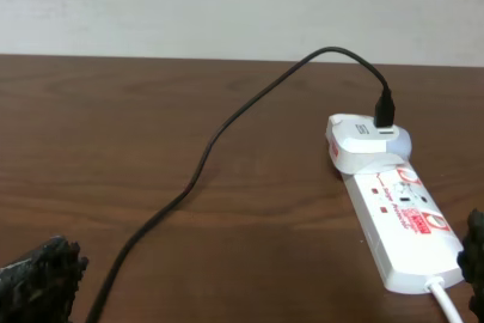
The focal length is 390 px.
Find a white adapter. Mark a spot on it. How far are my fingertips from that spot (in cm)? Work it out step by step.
Where the fingertips would meet: at (255, 261), depth: about 9.5 cm
White adapter: at (415, 244), depth: about 28.4 cm
Ahead = object depth - fingertip depth = 28.4 - 9.5 = 18.9 cm
Right of the fingertips: about 11.7 cm
Down from the fingertips: about 5.7 cm
Straight-line distance = sqrt(ahead^2 + right^2 + down^2) = sqrt(18.9^2 + 11.7^2 + 5.7^2) = 22.9 cm
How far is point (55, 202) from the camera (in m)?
0.337
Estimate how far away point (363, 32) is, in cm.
61.4
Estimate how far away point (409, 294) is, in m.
0.277
